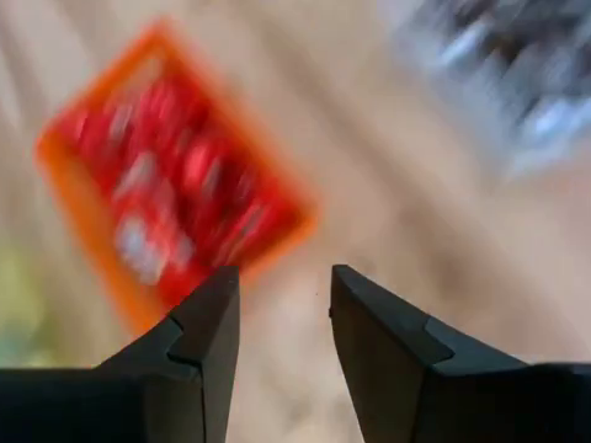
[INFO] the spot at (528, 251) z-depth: 8.6in
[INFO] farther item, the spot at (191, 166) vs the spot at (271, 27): The spot at (271, 27)
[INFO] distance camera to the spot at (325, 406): 9.0in
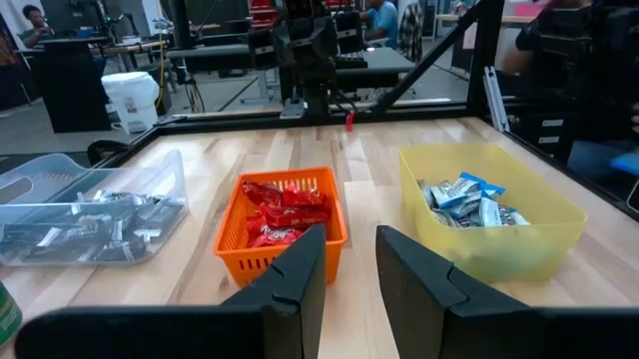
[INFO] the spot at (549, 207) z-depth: 12.1in
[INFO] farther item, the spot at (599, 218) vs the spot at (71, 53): The spot at (71, 53)
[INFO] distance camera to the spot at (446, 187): 15.2in
